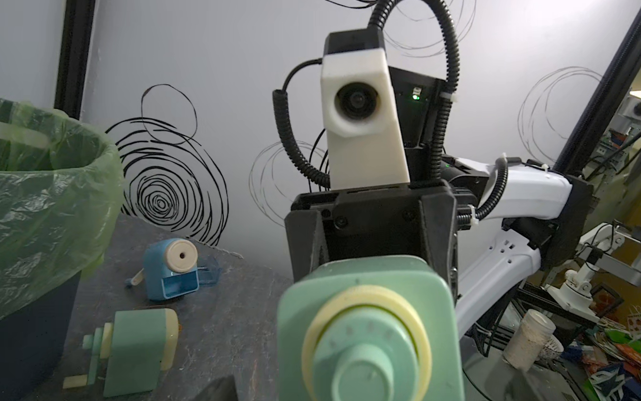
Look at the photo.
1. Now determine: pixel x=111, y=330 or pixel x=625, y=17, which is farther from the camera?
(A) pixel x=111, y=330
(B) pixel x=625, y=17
B
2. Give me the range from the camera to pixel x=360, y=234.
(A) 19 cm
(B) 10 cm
A
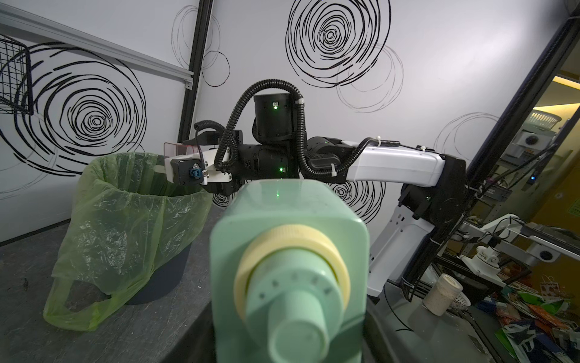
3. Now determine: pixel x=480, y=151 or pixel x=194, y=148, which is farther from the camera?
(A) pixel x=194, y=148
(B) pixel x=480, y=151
B
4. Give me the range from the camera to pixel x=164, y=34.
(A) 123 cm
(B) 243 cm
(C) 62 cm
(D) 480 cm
C
